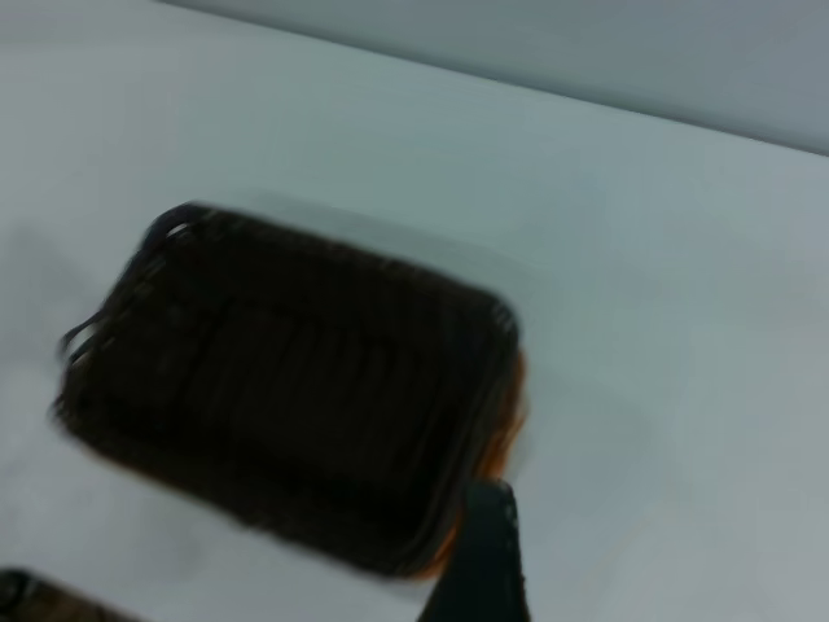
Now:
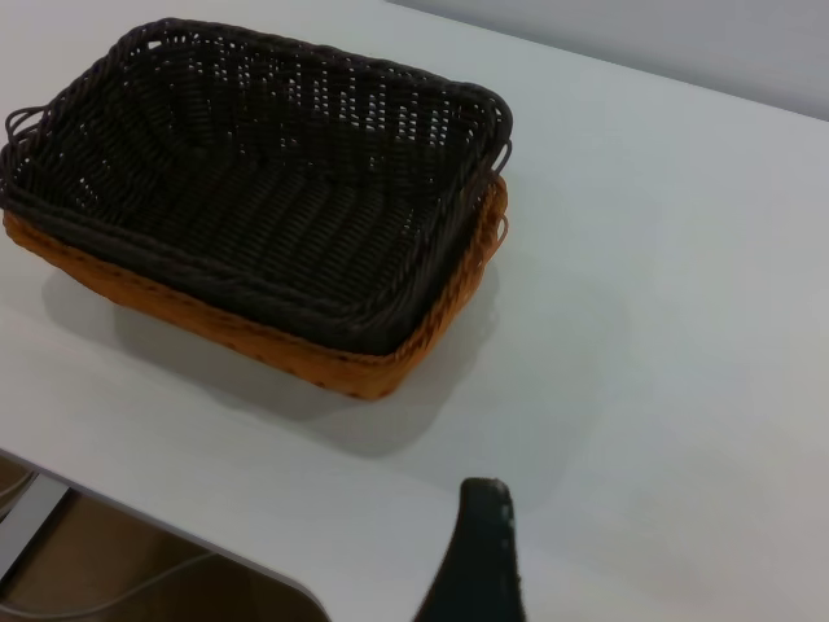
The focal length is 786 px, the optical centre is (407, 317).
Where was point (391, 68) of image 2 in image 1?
[404, 269]
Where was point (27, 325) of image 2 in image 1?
[110, 496]
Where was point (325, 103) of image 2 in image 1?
[343, 287]
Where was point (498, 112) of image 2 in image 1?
[504, 328]
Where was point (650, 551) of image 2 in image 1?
out of view
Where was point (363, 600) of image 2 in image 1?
out of view
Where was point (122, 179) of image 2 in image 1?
[171, 355]
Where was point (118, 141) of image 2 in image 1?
[162, 325]
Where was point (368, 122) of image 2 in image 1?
[387, 300]
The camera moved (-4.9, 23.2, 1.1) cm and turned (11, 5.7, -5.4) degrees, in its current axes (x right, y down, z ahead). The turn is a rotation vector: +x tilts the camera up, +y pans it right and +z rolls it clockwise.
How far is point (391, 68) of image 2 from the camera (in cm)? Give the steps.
In image 1: (404, 269)
Lens distortion: small
Corrected for the turn = (404, 269) rotated by (-11, -5.7, 5.4) degrees = (323, 417)
Shift in y = 417 − 68 = 349 px
Pixels from centre = 417 − 317 = 100 px
Depth = (focal length × move down − pixels from centre × move ahead) / shift = (786 × 23.2 − 100 × 1.1) / 349 = (18235.2 − 110) / 349 = 18125.2 / 349 = 51.9 cm
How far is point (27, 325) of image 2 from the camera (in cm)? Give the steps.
In image 1: (110, 496)
Lens distortion: small
Corrected for the turn = (110, 496) rotated by (-11, -5.7, 5.4) degrees = (-31, 640)
Shift in y = 640 − 325 = 315 px
Pixels from centre = 640 − 317 = 323 px
Depth = (focal length × move down − pixels from centre × move ahead) / shift = (786 × 23.2 − 323 × 1.1) / 315 = (18235.2 − 355.3) / 315 = 17879.9 / 315 = 56.8 cm
